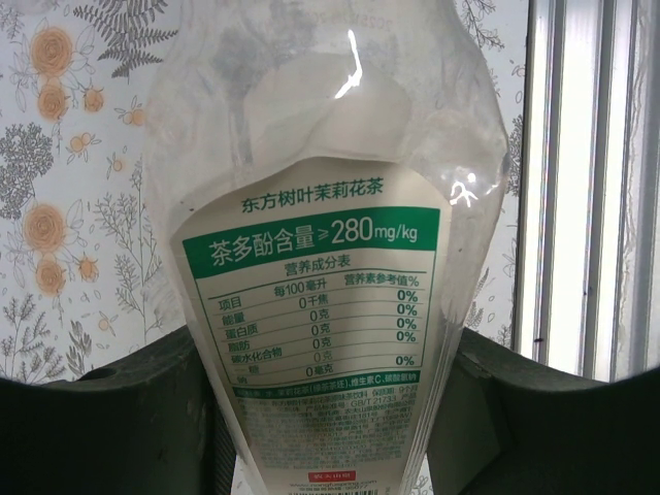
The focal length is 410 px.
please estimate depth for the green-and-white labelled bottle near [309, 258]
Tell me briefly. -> The distance between the lens and the green-and-white labelled bottle near [309, 258] is 7 cm.
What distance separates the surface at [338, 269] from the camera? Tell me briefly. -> Looking through the camera, the surface at [338, 269] is about 7 cm away.
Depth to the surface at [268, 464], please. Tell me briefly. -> Looking through the camera, the surface at [268, 464] is about 9 cm away.
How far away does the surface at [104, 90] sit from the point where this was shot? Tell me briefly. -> Looking through the camera, the surface at [104, 90] is about 33 cm away.
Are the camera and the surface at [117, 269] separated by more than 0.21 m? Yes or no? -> Yes
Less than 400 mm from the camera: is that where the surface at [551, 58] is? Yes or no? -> Yes
